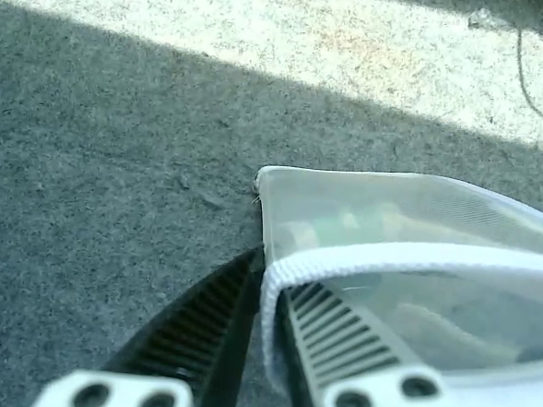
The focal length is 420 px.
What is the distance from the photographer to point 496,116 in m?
0.311

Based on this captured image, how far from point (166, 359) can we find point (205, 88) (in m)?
0.253

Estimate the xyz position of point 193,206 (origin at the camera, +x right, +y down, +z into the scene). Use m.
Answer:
(-0.056, 0.002, 0.299)

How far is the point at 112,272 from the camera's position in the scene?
0.962ft

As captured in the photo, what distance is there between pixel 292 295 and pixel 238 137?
0.696 feet

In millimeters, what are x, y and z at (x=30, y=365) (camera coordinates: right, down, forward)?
(-162, 109, 286)

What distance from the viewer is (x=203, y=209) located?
0.981 ft

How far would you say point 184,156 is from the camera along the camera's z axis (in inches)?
11.94

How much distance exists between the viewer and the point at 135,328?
11.40 inches

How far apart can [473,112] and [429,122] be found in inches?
1.38

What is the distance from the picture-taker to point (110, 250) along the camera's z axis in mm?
295

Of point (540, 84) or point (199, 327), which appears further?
point (540, 84)

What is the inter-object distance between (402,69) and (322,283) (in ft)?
0.835

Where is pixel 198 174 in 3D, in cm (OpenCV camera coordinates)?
(-5.3, -2.1, 30.2)

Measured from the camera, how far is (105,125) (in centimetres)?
30.5

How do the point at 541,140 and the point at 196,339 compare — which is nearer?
the point at 196,339

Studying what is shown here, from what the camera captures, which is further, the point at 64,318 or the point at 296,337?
the point at 64,318

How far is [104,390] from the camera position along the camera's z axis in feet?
0.245

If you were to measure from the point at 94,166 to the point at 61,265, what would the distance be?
0.237 feet

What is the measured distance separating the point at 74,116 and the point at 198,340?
0.864ft

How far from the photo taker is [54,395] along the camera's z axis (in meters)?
0.072

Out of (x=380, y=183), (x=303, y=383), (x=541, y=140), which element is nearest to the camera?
(x=303, y=383)

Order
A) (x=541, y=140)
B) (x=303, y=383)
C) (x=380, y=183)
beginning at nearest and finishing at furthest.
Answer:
(x=303, y=383) < (x=380, y=183) < (x=541, y=140)
